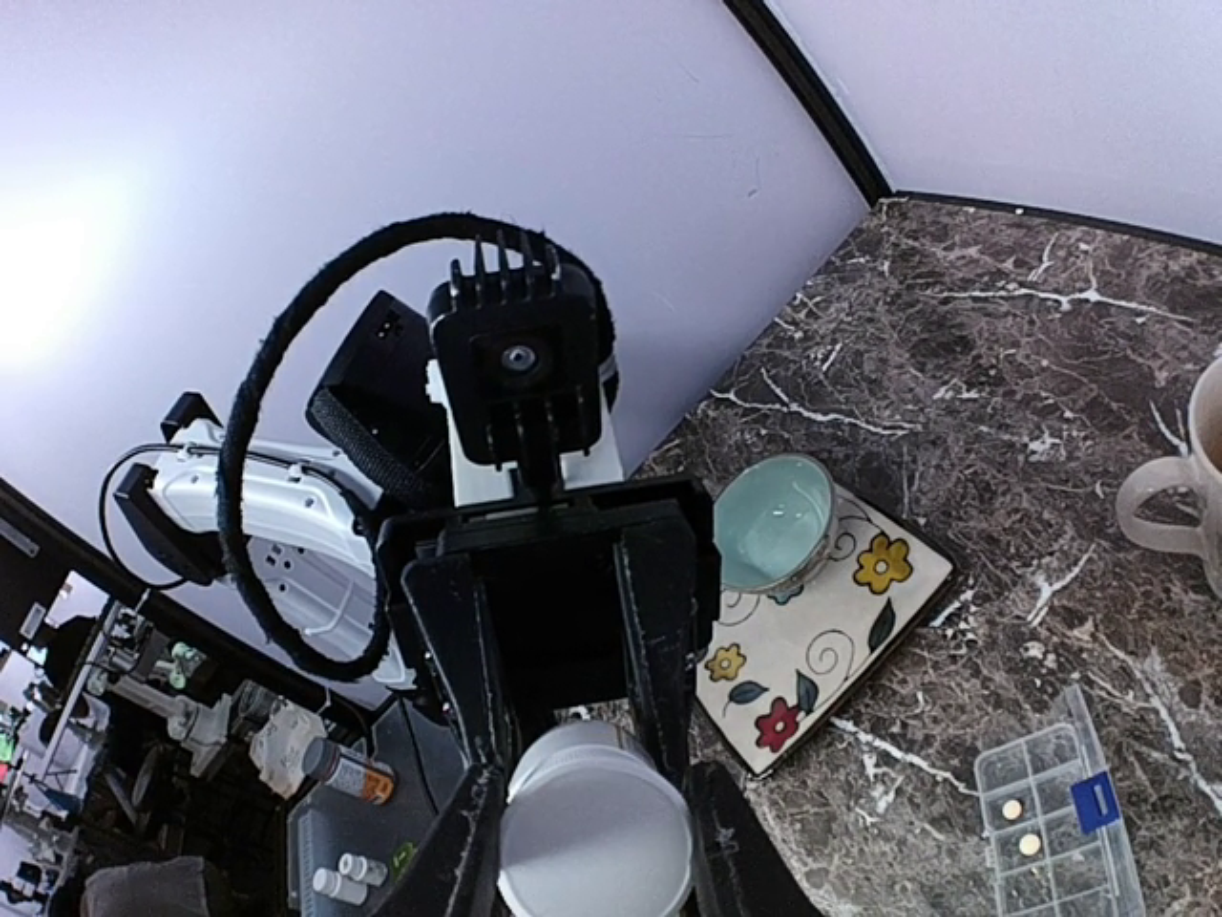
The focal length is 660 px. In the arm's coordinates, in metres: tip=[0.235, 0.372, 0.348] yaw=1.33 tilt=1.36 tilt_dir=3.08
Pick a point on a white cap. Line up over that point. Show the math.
White cap: pixel (596, 831)
Where the gripper would land: (595, 792)
Gap right in the image: about 0.007 m
Gap up in the image: about -0.011 m
Image right, in the arm's axes = (cos(yaw), sin(yaw)) = (cos(1.33), sin(1.33)) = (0.238, 0.971)
Image up, in the arm's axes = (-sin(yaw), cos(yaw)) = (-0.971, 0.238)
Move = gap right * image right + gap up * image up = 0.007 * (0.238, 0.971) + (-0.011) * (-0.971, 0.238) = (0.012, 0.004) m
Goal = tip + move = (0.235, 0.372) + (0.012, 0.004) = (0.247, 0.376) m
Distance to move = sqrt(0.012^2 + 0.004^2) = 0.013 m
Lined up before the move (within 0.02 m)? 0.013 < 0.02, so yes
